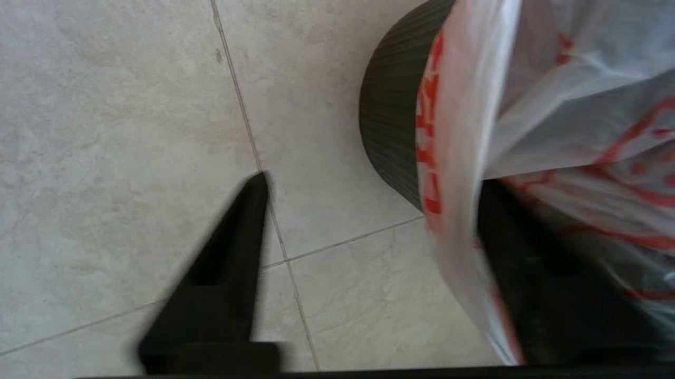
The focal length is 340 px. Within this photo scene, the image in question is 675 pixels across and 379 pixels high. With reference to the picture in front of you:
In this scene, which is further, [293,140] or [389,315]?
[389,315]

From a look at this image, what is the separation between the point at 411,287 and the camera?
0.417m

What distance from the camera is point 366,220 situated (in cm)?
37.2

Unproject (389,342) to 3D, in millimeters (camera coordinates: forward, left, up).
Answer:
(435, -72, -189)

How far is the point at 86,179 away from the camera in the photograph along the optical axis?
29.0cm

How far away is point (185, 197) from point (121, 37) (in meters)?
0.140

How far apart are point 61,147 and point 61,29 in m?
0.090

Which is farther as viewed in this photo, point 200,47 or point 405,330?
point 405,330

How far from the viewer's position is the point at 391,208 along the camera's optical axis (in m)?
0.377

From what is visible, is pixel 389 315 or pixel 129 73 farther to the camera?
pixel 389 315

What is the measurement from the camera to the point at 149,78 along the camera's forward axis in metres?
0.287

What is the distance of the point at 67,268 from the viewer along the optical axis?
30.1 centimetres

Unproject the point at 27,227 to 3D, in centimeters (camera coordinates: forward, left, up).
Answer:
(28.5, 25.2, -2.8)

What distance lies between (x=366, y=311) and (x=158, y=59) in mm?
334

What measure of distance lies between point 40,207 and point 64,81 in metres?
0.105

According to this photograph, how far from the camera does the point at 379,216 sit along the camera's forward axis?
375 mm

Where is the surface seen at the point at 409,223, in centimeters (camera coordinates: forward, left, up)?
(39.0, -8.7, -3.4)

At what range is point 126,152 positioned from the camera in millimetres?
295

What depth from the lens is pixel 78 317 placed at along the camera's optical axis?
1.024 ft

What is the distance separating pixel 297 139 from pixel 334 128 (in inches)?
1.50

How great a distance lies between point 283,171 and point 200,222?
91 millimetres
